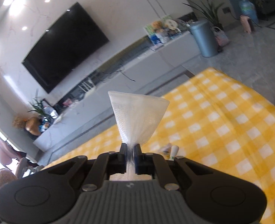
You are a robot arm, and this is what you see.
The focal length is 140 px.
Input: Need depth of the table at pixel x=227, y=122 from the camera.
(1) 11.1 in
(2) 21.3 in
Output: (1)
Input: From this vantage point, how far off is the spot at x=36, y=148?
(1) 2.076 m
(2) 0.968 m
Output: (1)
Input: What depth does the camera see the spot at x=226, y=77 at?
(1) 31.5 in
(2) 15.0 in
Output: (2)
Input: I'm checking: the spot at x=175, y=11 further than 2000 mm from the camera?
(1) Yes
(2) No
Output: (2)
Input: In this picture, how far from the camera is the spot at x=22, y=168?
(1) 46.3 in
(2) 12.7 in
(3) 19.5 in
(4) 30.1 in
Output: (1)
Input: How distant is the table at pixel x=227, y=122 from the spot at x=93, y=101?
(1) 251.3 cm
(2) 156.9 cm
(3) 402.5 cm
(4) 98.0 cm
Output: (2)
